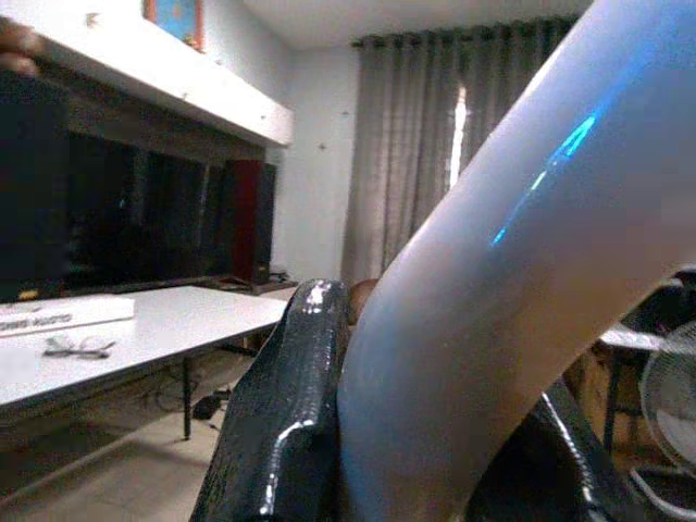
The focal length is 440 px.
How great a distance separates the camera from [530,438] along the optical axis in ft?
0.192

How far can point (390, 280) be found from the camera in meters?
0.060

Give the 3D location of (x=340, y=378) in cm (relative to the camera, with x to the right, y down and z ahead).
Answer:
(-0.1, 1.7, 6.2)

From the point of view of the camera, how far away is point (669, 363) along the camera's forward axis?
974 millimetres

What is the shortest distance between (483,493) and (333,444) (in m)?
0.023

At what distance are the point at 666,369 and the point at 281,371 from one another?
1177 millimetres

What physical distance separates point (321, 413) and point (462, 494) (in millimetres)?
23

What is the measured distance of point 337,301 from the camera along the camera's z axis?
0.258 ft

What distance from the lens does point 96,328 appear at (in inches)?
42.64

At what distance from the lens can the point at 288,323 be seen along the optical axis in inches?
2.87

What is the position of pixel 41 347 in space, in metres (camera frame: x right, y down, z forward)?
(-0.639, 0.189, 0.923)

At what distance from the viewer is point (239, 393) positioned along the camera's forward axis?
0.066 m

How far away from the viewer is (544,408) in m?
0.060

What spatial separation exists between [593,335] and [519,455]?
0.019 meters

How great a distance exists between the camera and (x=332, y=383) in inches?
2.42

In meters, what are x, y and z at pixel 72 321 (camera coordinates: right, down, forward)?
(-0.663, 0.155, 1.063)
